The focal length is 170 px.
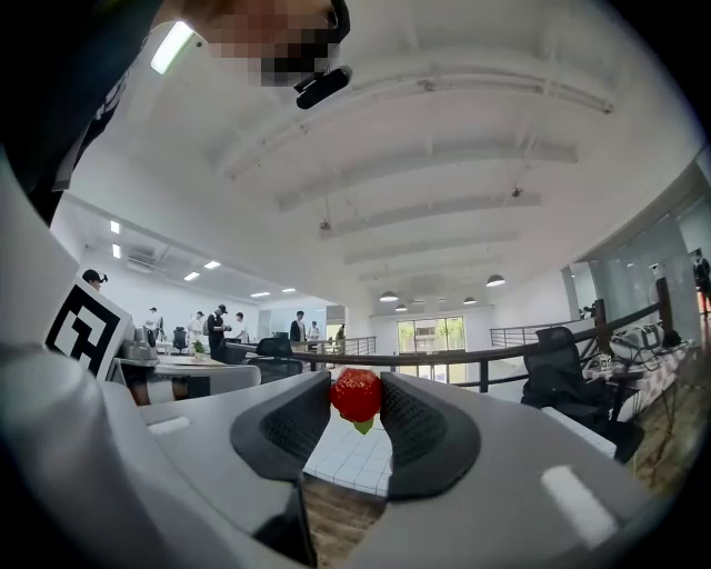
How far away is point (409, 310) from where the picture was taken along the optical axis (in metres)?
6.704

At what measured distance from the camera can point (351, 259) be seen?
531.1 cm

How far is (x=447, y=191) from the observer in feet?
9.290

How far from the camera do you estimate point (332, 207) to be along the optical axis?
329.7 centimetres

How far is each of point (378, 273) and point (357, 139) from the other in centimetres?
466.4

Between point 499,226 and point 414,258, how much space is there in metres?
2.657

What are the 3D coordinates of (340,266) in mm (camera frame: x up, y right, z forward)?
(681, -515, 5503)

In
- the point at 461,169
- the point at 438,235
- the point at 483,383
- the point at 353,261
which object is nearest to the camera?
the point at 483,383

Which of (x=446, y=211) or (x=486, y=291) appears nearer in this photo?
(x=446, y=211)

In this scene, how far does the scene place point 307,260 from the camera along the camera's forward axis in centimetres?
397.9

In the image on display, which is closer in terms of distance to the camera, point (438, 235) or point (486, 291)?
point (438, 235)

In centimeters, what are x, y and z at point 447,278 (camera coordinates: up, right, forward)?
(33.0, 362.2, 617.1)

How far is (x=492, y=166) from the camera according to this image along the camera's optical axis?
2050 millimetres

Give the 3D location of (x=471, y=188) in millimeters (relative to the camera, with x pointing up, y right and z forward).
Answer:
(1961, 2302, 2664)

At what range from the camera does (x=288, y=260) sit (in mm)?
3407

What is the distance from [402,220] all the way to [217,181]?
364.2 centimetres

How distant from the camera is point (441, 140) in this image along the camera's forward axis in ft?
5.890

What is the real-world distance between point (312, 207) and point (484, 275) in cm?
630.5

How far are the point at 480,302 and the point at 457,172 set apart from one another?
5.290 m

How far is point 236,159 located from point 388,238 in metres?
3.761

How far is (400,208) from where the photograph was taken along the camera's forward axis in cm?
340.4

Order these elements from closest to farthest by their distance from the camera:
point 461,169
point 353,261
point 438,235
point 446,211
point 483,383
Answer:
point 483,383 → point 461,169 → point 446,211 → point 438,235 → point 353,261

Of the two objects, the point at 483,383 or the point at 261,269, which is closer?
the point at 483,383
